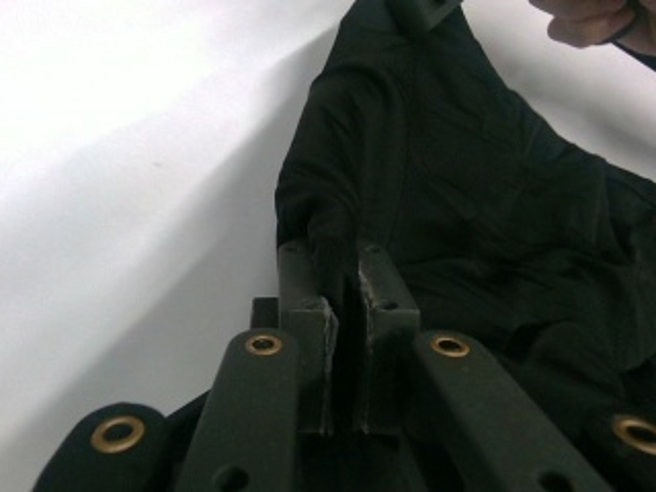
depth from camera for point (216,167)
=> 16.7 centimetres
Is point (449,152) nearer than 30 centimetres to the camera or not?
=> yes
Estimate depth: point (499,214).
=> 22.3 centimetres
